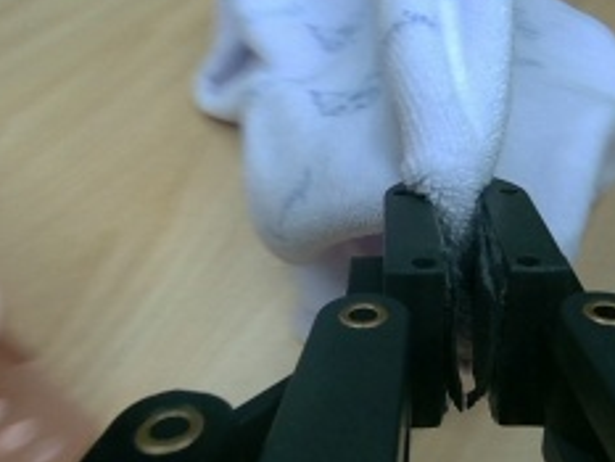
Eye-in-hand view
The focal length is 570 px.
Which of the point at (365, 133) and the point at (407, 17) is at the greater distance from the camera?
The point at (365, 133).
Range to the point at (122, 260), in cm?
25.3 centimeters.
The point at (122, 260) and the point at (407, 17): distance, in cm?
17.6 centimeters.
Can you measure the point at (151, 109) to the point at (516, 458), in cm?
24.1 centimeters.
